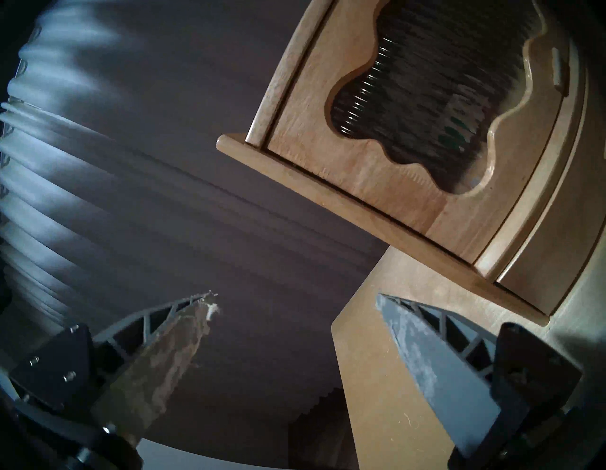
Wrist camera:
Taking depth into account, what's the distance between the surface at 419,220 and the surface at 297,94, in mm? Leave out the unit.
136
Need depth of the surface at 454,216 from the camera. I need it in mm. Leave out the unit.
166
Give me the depth of the surface at 507,164. I need it in mm. Leave out the unit.
146
From the camera's point of view, which is nearer: the surface at 287,334 or the surface at 297,94?
surface at 297,94
Say the depth of the surface at 419,220. I need it in mm. Leave out the unit.
173
Depth of the surface at 218,443 from the viewer, in mm? Leave out the unit.
1652
The surface at 286,108: less than 300mm from camera?
Yep.
